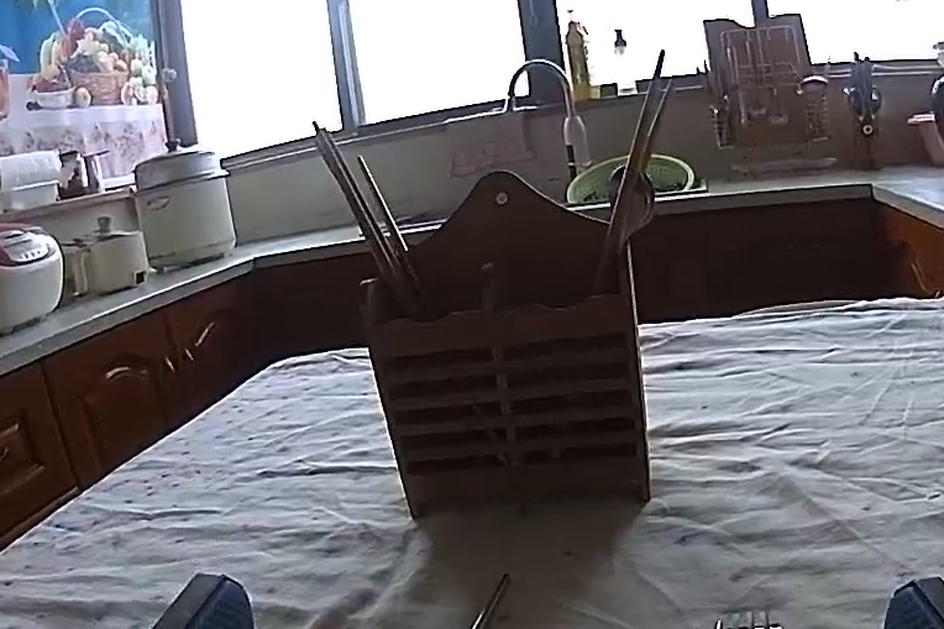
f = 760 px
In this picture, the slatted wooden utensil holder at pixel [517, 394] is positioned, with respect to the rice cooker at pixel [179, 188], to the right.
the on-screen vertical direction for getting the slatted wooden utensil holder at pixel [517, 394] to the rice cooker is up
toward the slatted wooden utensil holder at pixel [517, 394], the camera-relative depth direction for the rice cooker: closer
